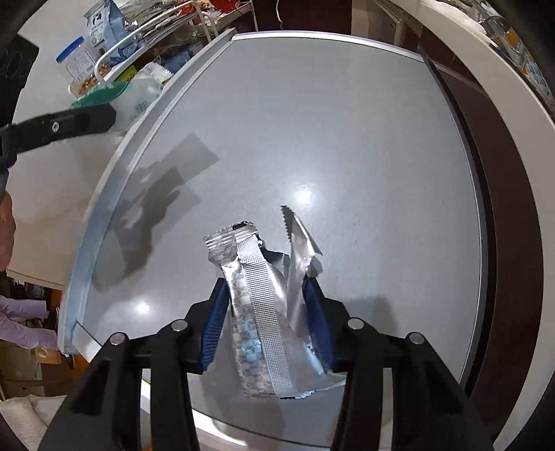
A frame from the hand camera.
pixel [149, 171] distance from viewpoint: 18.0 cm
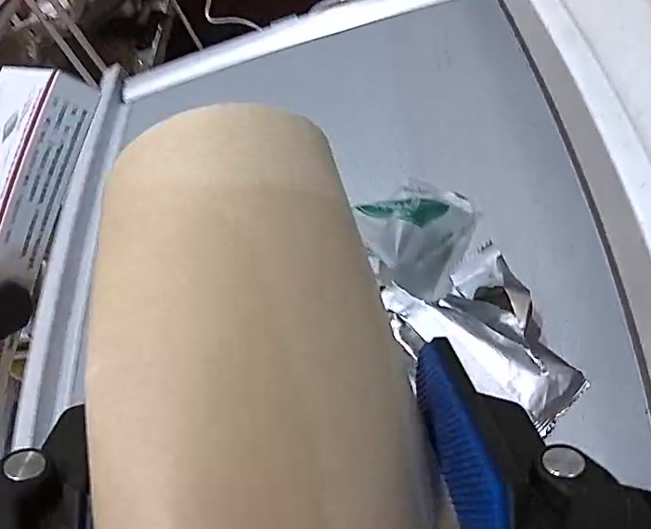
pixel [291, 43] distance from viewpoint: 46.5 cm
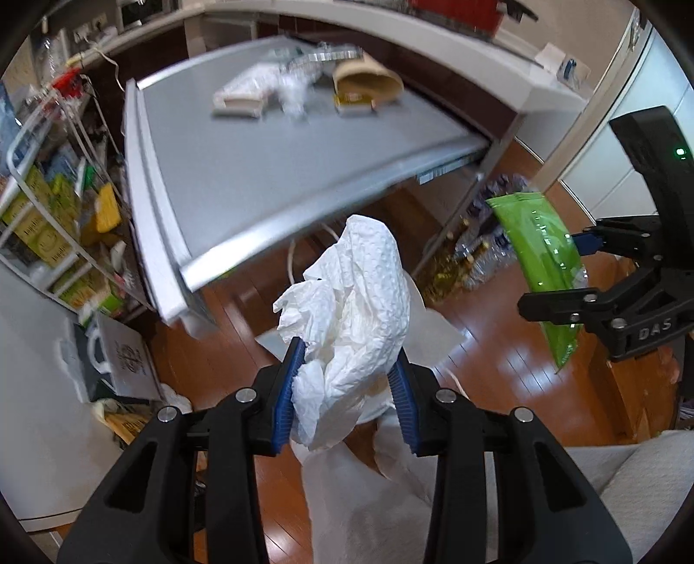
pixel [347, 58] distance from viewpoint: 24.6 cm
